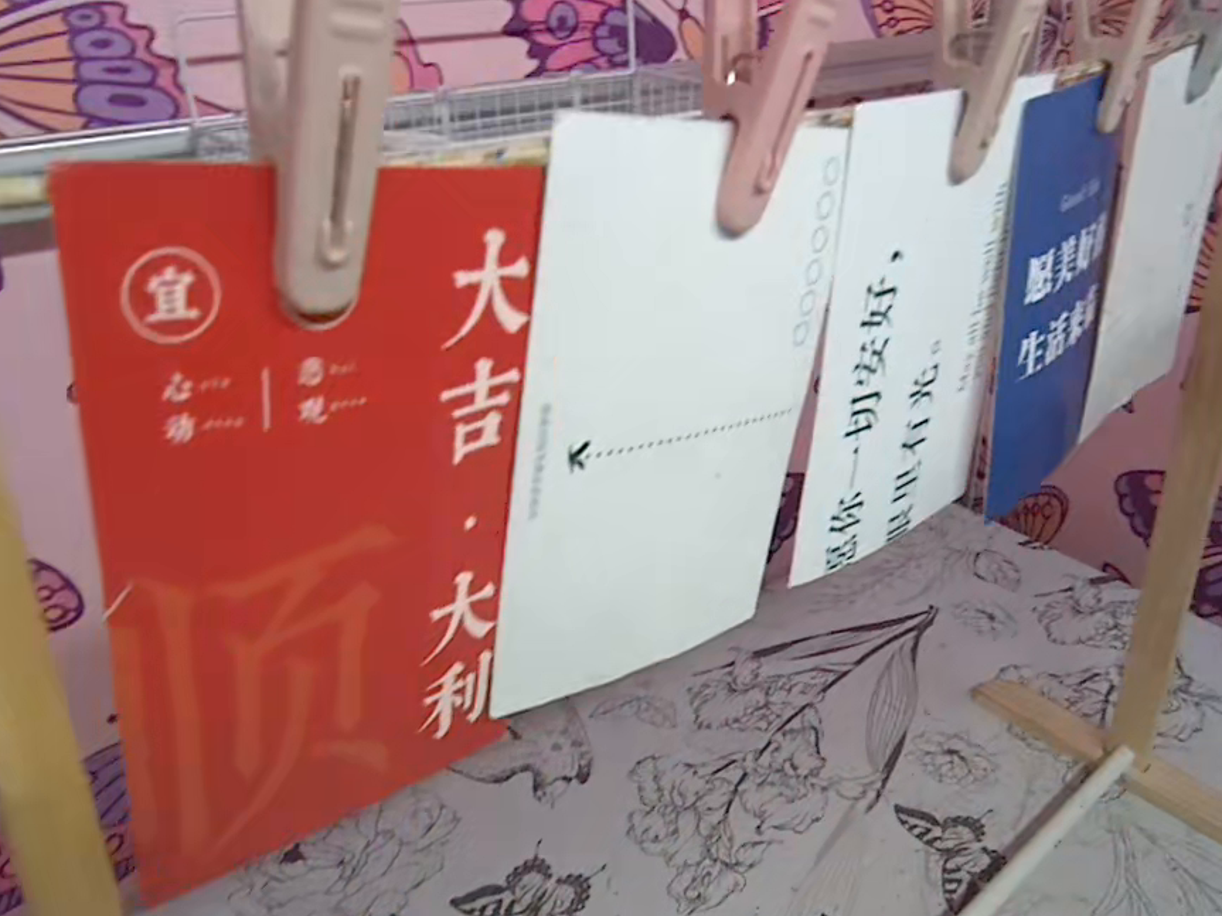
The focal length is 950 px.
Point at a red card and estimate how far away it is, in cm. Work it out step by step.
Location: (298, 456)
Opposite edges: (98, 533), (503, 533)
Apparent span = 503 - 98 = 405 px
Real span ≈ 8.0 cm
Depth = focal length · real span / apparent span = 950 · 8.0 / 405 = 18.8 cm
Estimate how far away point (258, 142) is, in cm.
15.5
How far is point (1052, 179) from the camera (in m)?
0.319
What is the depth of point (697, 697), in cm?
74.6
